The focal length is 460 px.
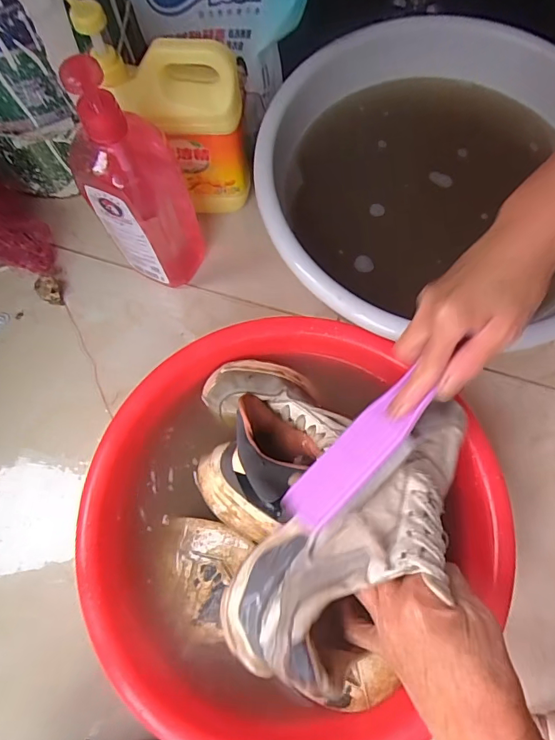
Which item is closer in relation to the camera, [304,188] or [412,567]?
[412,567]

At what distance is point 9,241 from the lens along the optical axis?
0.546 metres

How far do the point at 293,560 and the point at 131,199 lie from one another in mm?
348

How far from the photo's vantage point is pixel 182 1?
495mm

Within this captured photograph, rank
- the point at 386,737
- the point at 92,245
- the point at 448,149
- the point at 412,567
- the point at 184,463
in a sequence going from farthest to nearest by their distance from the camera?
the point at 92,245 > the point at 448,149 > the point at 184,463 > the point at 386,737 > the point at 412,567

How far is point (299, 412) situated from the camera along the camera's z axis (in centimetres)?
46.3

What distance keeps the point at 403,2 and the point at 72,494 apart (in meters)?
0.734

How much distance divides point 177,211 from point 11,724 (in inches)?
21.97

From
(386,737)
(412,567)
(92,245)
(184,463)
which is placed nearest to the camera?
(412,567)

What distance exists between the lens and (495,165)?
21.62 inches

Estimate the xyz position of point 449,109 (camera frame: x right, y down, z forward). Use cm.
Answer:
(20.5, -31.0, 55.2)

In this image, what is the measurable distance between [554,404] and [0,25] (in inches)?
27.35

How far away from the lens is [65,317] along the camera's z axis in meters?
0.591

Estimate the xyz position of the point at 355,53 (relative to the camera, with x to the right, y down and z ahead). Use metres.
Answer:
(0.090, -0.361, 0.529)

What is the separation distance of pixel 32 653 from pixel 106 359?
1.069ft

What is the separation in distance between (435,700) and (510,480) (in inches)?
12.23

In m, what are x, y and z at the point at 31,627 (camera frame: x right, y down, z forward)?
(-0.263, 0.275, 0.495)

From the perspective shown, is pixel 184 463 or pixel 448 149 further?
pixel 448 149

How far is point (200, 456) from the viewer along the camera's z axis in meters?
0.458

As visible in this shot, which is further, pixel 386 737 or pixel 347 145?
pixel 347 145

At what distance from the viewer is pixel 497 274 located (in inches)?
11.97

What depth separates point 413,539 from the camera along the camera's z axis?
12.30 inches

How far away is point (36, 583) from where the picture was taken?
50.7 centimetres
